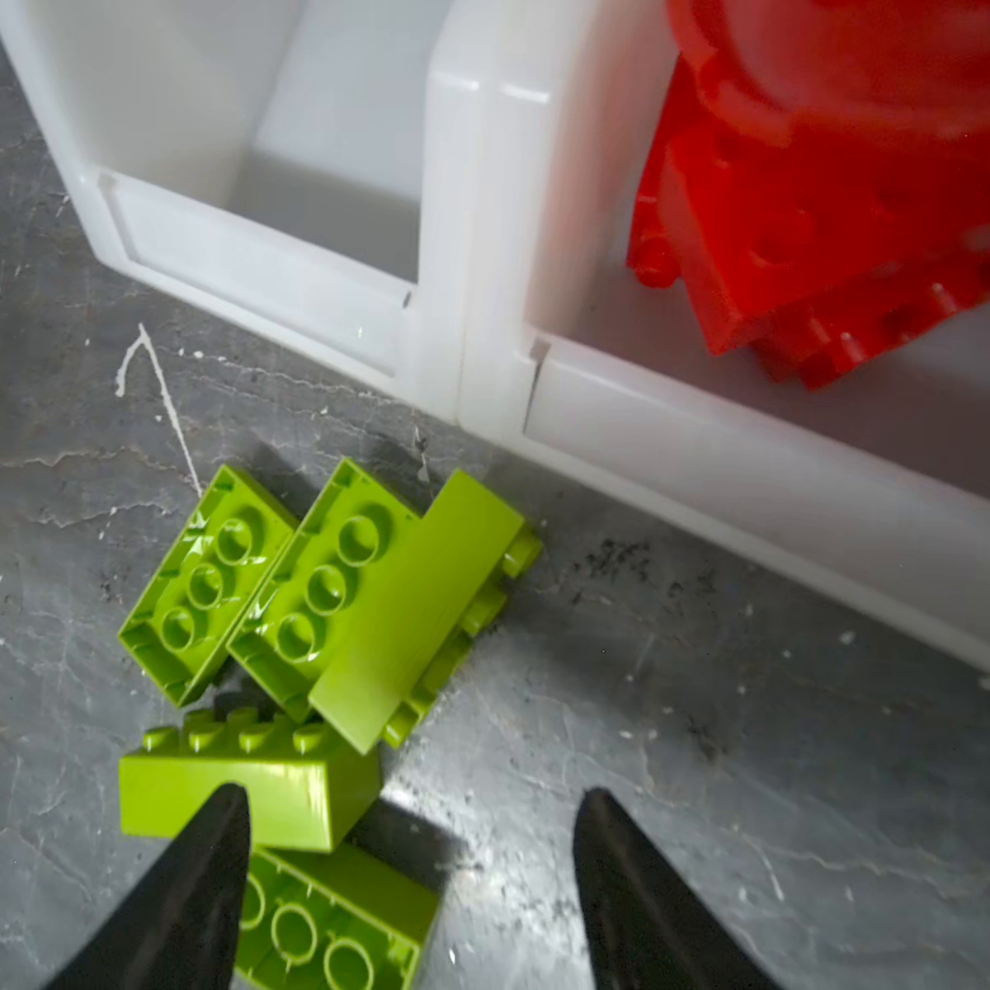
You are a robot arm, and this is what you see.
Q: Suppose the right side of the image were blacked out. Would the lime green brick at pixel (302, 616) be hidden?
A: no
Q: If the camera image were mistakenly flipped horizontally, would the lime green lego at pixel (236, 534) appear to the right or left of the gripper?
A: right
